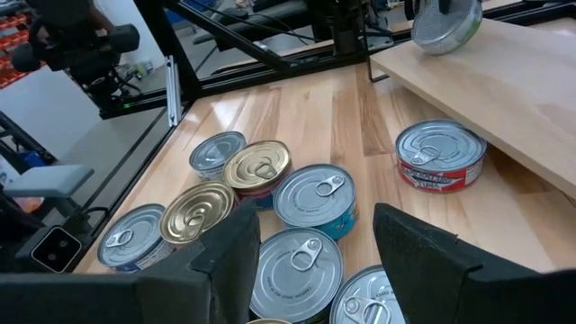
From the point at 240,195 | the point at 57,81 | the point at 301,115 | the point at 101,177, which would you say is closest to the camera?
the point at 240,195

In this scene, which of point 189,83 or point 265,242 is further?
point 189,83

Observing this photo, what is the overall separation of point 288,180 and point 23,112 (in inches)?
125.54

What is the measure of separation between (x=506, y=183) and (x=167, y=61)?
617mm

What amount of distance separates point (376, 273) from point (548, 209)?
0.550 ft

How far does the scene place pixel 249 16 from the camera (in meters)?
0.838

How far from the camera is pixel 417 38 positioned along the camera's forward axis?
42.1 centimetres

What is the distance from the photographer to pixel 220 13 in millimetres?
731

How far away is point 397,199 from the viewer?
0.305 metres

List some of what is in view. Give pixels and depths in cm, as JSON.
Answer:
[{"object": "red-labelled tin", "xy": [442, 155], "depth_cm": 29.4}]

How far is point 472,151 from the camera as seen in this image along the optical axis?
0.284 m

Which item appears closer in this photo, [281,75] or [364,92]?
[364,92]

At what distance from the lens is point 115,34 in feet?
1.887

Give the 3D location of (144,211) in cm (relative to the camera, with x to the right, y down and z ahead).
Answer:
(-18.1, 5.7, 35.8)

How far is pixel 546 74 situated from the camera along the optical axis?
32.1 cm

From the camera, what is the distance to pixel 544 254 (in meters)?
0.226

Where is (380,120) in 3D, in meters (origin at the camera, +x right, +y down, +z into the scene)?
(0.127, -0.064, 0.418)

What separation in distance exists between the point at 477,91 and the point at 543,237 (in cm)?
17.3
